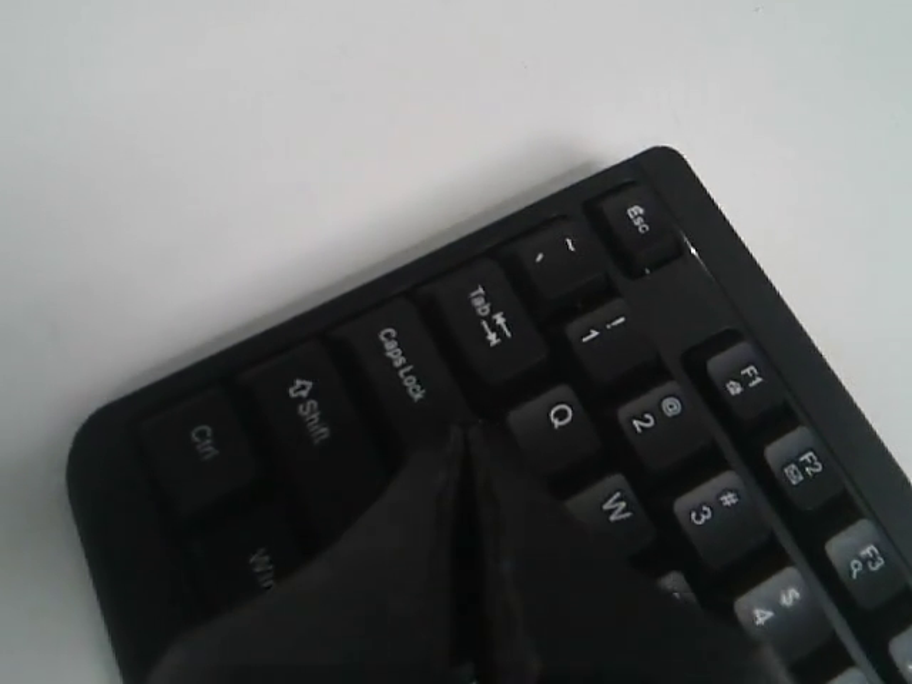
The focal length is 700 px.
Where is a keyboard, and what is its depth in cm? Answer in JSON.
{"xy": [606, 324], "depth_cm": 13.8}
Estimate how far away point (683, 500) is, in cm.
12.9
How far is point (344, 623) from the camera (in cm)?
5.8
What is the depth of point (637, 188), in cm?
14.9
